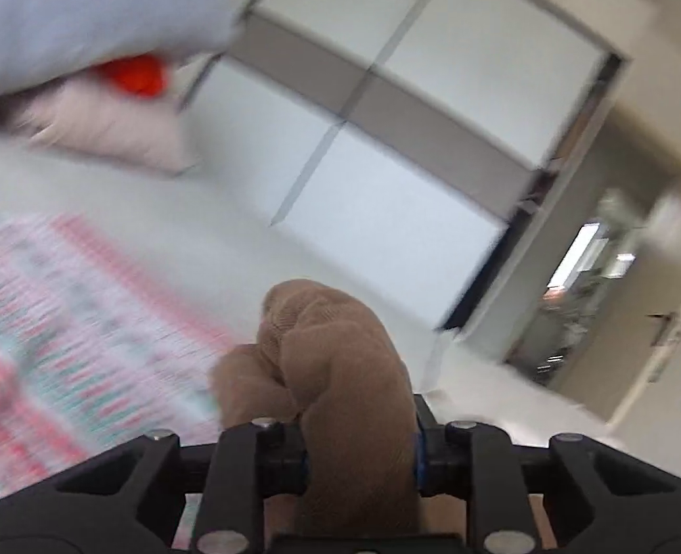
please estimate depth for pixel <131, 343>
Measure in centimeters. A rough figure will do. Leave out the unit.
40
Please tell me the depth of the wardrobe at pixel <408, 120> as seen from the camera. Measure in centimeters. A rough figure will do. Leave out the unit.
209
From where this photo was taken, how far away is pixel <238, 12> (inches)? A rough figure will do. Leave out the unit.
84
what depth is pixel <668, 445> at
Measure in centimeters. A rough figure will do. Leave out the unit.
151
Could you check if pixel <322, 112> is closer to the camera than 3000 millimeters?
yes
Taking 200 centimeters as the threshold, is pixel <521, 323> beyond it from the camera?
yes
